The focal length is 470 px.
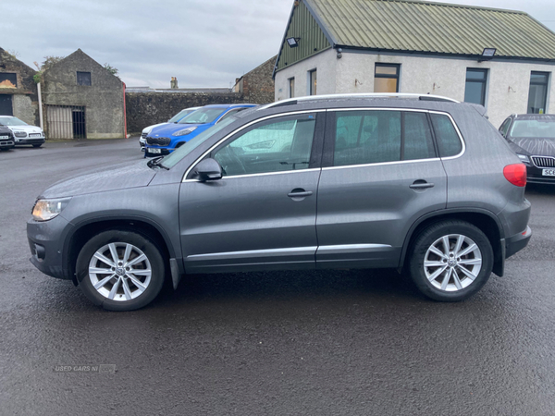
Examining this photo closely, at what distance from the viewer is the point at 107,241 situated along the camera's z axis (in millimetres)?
4039

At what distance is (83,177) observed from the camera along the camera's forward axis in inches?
179

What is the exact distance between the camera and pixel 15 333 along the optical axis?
12.3ft

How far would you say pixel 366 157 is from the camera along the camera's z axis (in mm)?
4223

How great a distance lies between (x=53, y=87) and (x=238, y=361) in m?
32.8

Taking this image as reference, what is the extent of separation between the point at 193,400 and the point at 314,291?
79.1 inches

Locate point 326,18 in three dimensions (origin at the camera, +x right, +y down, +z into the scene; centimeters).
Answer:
(188, -731, 1831)

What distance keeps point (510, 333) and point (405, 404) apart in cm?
143

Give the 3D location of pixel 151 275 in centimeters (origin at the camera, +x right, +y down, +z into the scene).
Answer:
(-109, 58, 411)

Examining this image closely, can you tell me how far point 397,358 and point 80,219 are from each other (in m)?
2.73

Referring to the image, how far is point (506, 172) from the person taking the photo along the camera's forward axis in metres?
4.25

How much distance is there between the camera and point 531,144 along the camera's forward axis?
996 centimetres

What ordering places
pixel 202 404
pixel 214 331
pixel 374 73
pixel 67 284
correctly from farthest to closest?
1. pixel 374 73
2. pixel 67 284
3. pixel 214 331
4. pixel 202 404

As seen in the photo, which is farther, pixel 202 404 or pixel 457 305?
pixel 457 305

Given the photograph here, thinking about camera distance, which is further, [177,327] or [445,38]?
[445,38]

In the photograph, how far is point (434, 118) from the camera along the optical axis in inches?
170

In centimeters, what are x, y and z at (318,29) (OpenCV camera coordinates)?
(163, -710, 1881)

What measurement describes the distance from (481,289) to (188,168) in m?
3.12

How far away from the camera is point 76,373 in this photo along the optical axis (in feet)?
10.5

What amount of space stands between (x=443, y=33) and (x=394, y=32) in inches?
87.3

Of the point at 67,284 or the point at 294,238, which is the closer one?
the point at 294,238

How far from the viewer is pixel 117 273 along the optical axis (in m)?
4.09

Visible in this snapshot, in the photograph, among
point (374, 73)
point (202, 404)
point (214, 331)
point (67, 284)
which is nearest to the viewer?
point (202, 404)
